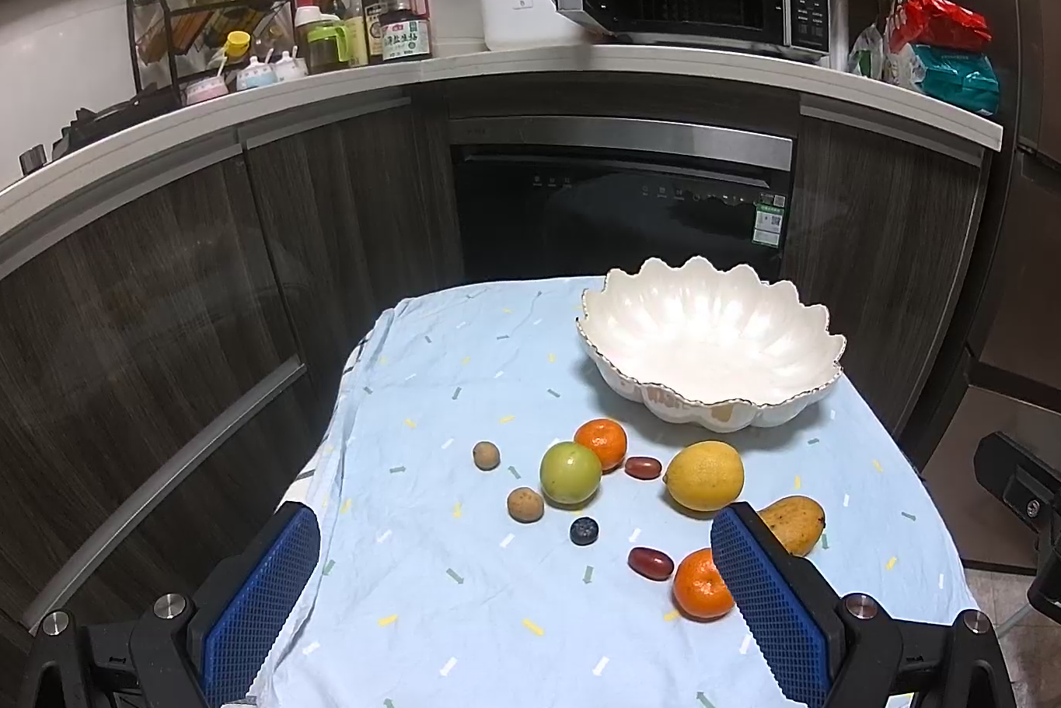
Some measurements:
Question: In image coordinates, must the white scalloped bowl at (721, 351) move up or down to reach the pale blue cloth at (475, 664)?
[A] down
[B] up
Answer: A

Question: To bring the lemon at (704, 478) over to the white scalloped bowl at (721, 351), does the robot need to move it down or up in the image?
[A] up
[B] down
Answer: A

Question: Is the green fruit at (570, 471) more than 7 centimetres wide from edge to edge?
[A] Yes
[B] No
Answer: B

Question: For the white scalloped bowl at (721, 351), the stationary target, which direction must the pale blue cloth at (475, 664) be moved horizontally in the image?
[A] right
[B] left
Answer: A

Question: Picture-wise, does getting the pale blue cloth at (475, 664) to the green fruit at (570, 471) require moving it down or up?
[A] down
[B] up
Answer: B

Question: Toward the white scalloped bowl at (721, 351): does the green fruit at (570, 471) go closer to the camera or farther from the camera?
[A] closer
[B] farther
Answer: B

